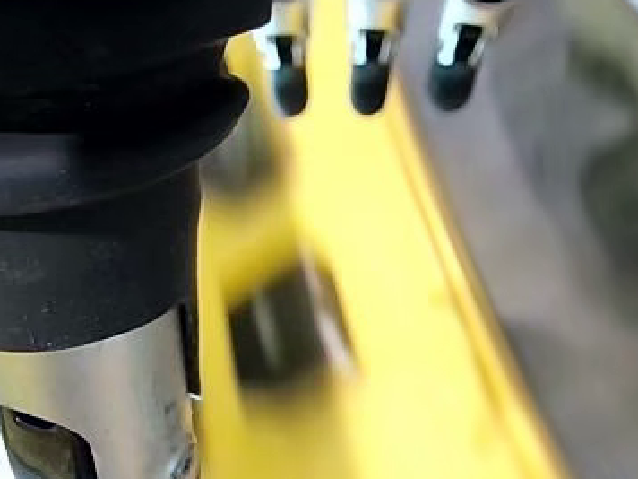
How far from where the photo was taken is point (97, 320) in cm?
6.7

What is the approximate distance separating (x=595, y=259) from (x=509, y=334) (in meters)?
0.114

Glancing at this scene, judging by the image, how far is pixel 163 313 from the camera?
0.074m

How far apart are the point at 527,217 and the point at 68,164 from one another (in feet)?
1.995

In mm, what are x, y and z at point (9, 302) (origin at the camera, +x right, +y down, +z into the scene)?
(-36, 7, 63)

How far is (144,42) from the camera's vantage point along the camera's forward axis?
5.2 centimetres

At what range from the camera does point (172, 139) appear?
5.9 cm

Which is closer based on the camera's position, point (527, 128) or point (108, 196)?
point (108, 196)

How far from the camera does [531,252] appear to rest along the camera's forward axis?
59.3cm

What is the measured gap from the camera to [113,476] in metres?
0.082

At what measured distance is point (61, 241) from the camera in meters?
0.060

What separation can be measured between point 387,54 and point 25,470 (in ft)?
0.427

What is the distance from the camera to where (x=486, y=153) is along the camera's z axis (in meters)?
0.650

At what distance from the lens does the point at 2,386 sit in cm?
7.2

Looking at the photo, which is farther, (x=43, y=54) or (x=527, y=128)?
(x=527, y=128)

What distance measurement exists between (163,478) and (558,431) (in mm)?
533

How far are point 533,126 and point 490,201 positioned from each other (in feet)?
0.327

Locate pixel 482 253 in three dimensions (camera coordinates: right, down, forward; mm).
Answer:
(185, 15, 622)

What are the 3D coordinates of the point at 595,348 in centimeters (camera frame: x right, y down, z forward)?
(26.5, 10.4, 53.7)

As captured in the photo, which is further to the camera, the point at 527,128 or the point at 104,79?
the point at 527,128
